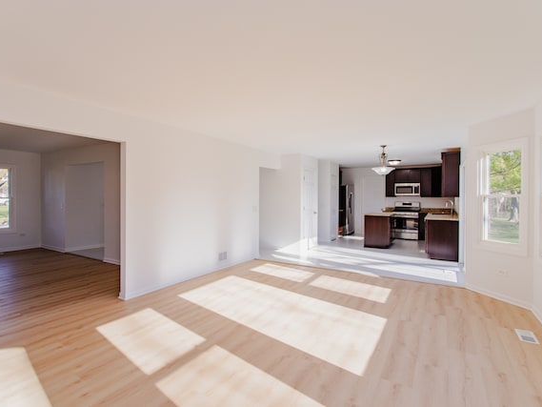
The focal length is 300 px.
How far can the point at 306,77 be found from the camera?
2.71 meters

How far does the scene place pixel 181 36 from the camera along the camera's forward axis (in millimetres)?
2013

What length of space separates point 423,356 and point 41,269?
6371mm

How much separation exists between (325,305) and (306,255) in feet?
9.94

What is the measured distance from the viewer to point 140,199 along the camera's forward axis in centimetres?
414

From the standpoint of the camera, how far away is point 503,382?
2308 mm

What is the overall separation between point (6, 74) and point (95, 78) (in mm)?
764

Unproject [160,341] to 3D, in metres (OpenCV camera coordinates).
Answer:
(-1.06, 1.33, 2.86)

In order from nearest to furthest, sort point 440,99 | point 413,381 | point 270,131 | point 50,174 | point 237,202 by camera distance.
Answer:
point 413,381
point 440,99
point 270,131
point 237,202
point 50,174

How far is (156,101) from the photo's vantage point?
11.2 ft

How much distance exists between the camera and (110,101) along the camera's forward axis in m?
3.41

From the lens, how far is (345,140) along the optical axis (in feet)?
18.9

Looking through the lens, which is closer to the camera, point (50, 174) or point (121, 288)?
point (121, 288)

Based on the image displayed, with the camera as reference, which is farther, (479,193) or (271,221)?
(271,221)

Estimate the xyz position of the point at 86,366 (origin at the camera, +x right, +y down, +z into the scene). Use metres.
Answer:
(-1.52, 1.34, 2.44)

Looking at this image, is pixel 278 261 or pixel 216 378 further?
pixel 278 261

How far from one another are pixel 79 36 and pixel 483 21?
2602 mm

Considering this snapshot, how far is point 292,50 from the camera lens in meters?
2.20

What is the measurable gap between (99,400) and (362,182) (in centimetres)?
1009

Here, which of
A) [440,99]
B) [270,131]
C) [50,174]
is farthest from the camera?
[50,174]

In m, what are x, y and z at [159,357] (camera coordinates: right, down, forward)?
(-0.97, 1.34, 2.58)

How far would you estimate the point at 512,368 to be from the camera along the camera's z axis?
98.4 inches

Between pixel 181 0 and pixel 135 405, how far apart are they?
99.4 inches
